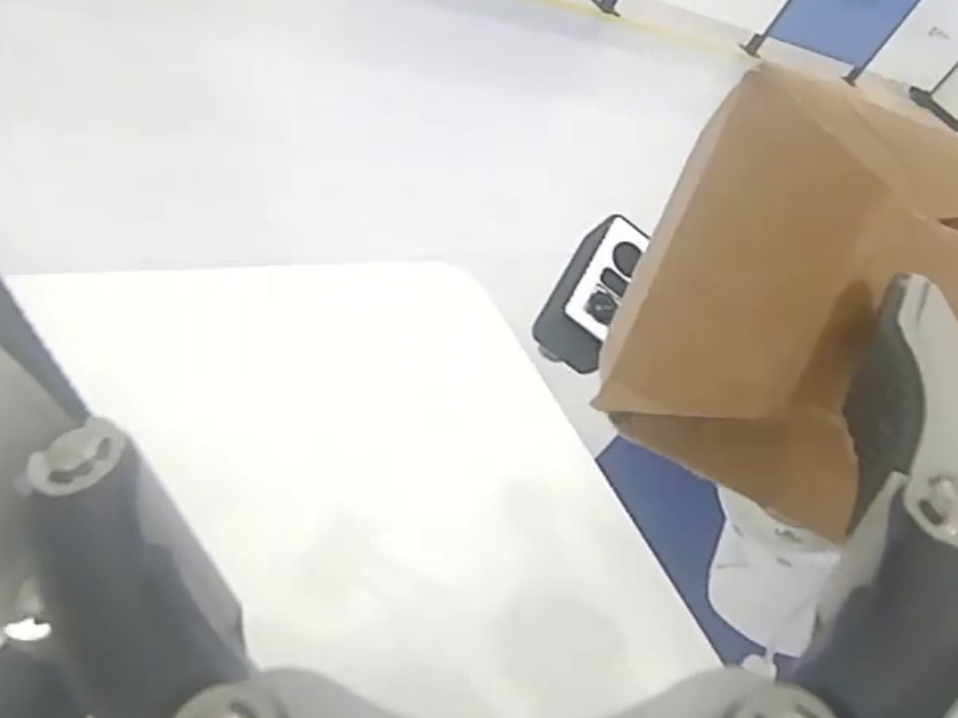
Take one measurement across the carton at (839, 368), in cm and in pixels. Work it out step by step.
Real span ≈ 8.4 cm
Edge pixels: (772, 511), (951, 133)
Span in the image = √((951 − 772)² + (511 − 133)²) = 418 px
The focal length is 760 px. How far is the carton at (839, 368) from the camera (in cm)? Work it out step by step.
Distance from the camera = focal length × real span ÷ span in the image = 760 × 8.4 ÷ 418 = 15.3 cm
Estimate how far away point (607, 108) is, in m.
3.169
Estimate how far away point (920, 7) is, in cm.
539.4
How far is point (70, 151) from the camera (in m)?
1.596
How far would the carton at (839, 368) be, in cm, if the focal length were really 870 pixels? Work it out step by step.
Distance from the camera = focal length × real span ÷ span in the image = 870 × 8.4 ÷ 418 = 17.5 cm
